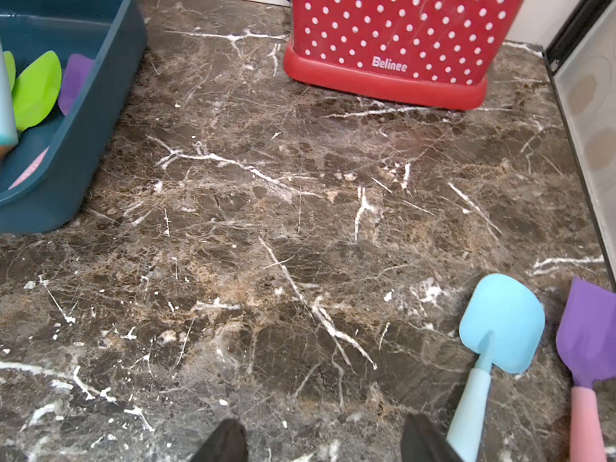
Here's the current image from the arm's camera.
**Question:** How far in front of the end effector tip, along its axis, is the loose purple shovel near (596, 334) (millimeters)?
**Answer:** Roughly 166 mm

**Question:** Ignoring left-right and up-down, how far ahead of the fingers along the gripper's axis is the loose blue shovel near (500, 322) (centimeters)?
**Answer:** Roughly 17.0 cm

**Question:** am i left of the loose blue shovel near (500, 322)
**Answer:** Yes

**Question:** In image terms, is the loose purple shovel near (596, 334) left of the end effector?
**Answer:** No

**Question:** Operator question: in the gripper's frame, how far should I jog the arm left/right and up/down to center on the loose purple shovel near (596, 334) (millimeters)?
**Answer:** Right: 261 mm and down: 97 mm

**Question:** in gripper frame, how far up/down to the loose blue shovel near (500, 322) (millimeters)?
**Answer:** Down: 88 mm

